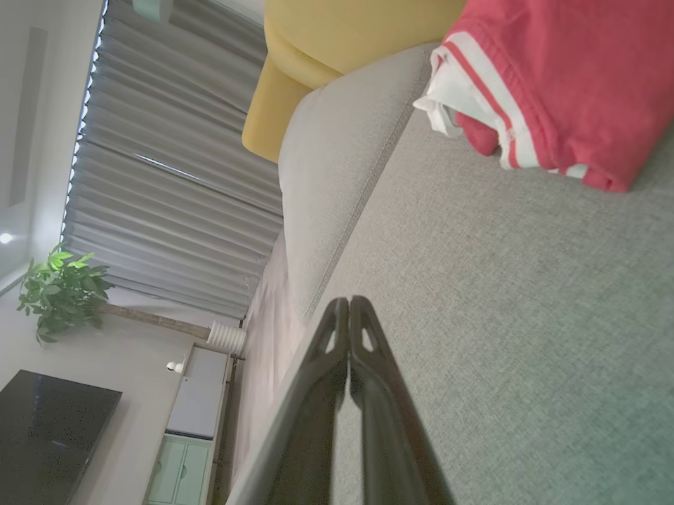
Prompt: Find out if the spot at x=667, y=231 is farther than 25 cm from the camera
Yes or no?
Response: no

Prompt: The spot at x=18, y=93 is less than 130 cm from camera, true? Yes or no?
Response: no

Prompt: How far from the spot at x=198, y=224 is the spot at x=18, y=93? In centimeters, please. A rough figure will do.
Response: about 169 cm

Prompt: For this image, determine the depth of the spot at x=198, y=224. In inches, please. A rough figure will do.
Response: about 145 in

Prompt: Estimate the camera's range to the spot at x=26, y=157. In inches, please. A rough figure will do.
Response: about 120 in

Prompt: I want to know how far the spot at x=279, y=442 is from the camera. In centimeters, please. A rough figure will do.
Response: about 6 cm

